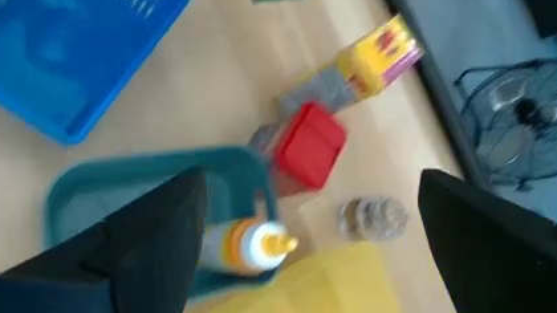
the orange cap near (x=277, y=244) left or right of hand = Left.
the orange cap near (x=277, y=244) approach-axis distance ahead of gripper = 125 mm.
required vertical TCP shift to the orange cap near (x=277, y=244), wrist frame = 113 mm down.
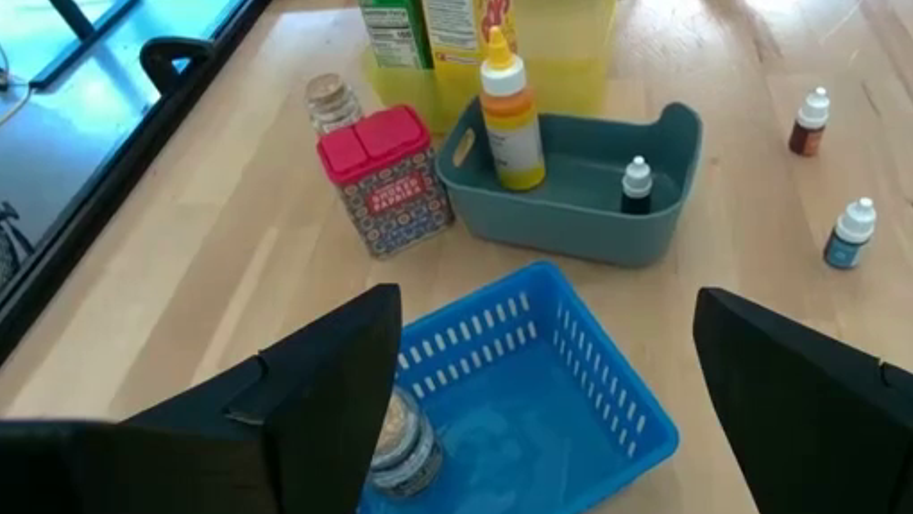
the red tin near (x=389, y=178) left or right of hand = Left.
the red tin near (x=389, y=178) approach-axis distance ahead of gripper = 241 mm.
required vertical TCP shift to the blue basket near (x=541, y=350), wrist frame = 130 mm down.
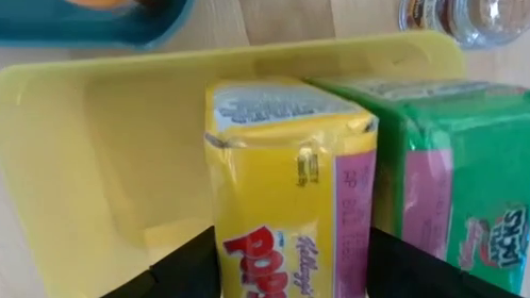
the green cereal box near (x=467, y=196) left or right of hand = Right.
required vertical TCP shift to the green cereal box near (x=467, y=196), wrist frame = 22 mm up.
